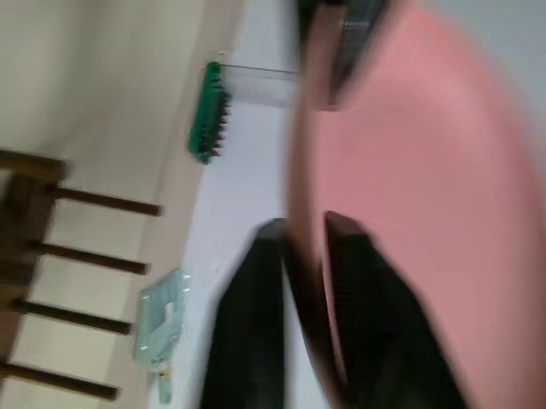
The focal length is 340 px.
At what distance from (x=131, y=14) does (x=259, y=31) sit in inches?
16.95

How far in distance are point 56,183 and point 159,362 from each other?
36.8 cm

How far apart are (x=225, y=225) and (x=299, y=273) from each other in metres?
0.536

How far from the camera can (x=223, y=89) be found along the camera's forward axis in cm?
57.4

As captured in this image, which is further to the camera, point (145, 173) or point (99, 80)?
point (145, 173)

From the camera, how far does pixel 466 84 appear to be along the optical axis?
0.184m

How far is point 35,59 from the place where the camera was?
20.3cm

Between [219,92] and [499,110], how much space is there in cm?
43.7

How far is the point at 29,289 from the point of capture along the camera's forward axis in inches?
8.71

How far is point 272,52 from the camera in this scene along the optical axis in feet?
2.171

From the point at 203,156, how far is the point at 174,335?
298mm

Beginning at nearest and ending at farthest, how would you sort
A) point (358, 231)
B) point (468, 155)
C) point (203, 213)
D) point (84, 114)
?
point (358, 231) → point (468, 155) → point (84, 114) → point (203, 213)

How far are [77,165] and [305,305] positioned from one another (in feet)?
0.811

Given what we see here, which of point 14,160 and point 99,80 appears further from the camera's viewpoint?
point 99,80

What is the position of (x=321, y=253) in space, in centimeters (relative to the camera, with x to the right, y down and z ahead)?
(1.3, 1.2, 8.0)

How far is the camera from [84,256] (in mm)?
207

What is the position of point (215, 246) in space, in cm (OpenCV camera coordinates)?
(-9.2, 7.7, 60.5)

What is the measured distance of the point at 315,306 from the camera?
7.7 cm

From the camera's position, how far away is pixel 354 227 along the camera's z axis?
0.267ft

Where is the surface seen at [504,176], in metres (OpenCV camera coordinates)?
(0.137, -0.016, 0.191)

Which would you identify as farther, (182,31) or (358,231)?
(182,31)

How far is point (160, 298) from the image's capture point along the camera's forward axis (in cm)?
49.4

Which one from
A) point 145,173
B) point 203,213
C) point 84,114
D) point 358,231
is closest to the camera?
point 358,231
